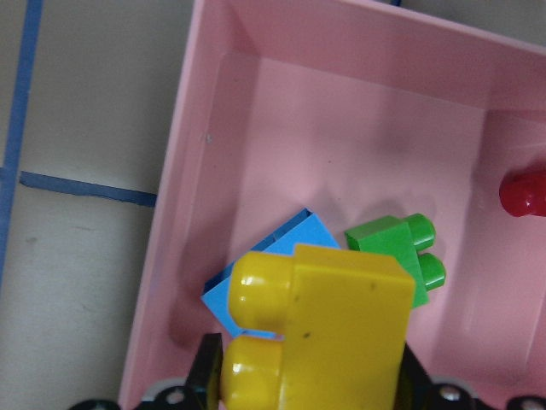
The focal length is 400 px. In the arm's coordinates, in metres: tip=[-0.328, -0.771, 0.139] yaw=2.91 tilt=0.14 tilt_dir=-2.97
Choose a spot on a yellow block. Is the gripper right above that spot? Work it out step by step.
Yellow block: at (321, 328)
Going straight down, the gripper lands at: (305, 348)
Error right in the picture ≈ -0.002 m
Error up in the picture ≈ 0.022 m
Picture right, in the arm's axes = (cos(yaw), sin(yaw)) = (cos(2.91), sin(2.91)) = (-0.973, 0.230)
Picture up, in the arm's axes = (-sin(yaw), cos(yaw)) = (-0.230, -0.973)
Move = error right * picture right + error up * picture up = -0.002 * (-0.973, 0.230) + 0.022 * (-0.230, -0.973) = (-0.003, -0.022) m
Target = tip + move = (-0.328, -0.771) + (-0.003, -0.022) = (-0.331, -0.793) m
Length of the move = sqrt((-0.003)^2 + (-0.022)^2) = 0.022 m
Lined up (within 0.02 m)? 0.022 >= 0.02, so no
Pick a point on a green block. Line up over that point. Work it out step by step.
Green block: at (401, 248)
Going straight down, the gripper lands at: (305, 348)
Error right in the picture ≈ 0.088 m
Error up in the picture ≈ 0.021 m
Picture right, in the arm's axes = (cos(yaw), sin(yaw)) = (cos(2.91), sin(2.91)) = (-0.973, 0.230)
Picture up, in the arm's axes = (-sin(yaw), cos(yaw)) = (-0.230, -0.973)
Move = error right * picture right + error up * picture up = 0.088 * (-0.973, 0.230) + 0.021 * (-0.230, -0.973) = (-0.090, 0.000) m
Target = tip + move = (-0.328, -0.771) + (-0.090, 0.000) = (-0.418, -0.771) m
Length of the move = sqrt((-0.090)^2 + 0.000^2) = 0.090 m
Lined up already (within 0.02 m)? 0.090 >= 0.02, so no
